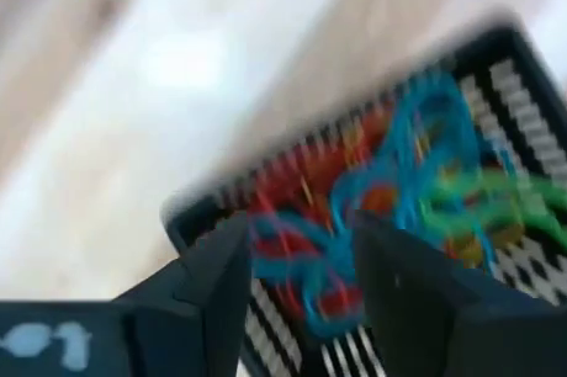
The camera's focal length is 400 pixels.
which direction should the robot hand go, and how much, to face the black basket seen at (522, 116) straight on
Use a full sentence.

Lining the jaws up with the black basket seen at (522, 116) requires a translation of 9.4 centimeters to the right and 1.6 centimeters up.

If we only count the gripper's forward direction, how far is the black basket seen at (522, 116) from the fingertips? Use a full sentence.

Only counting the approach direction, the black basket seen at (522, 116) is forward of the fingertip plane by 6.3 centimeters.

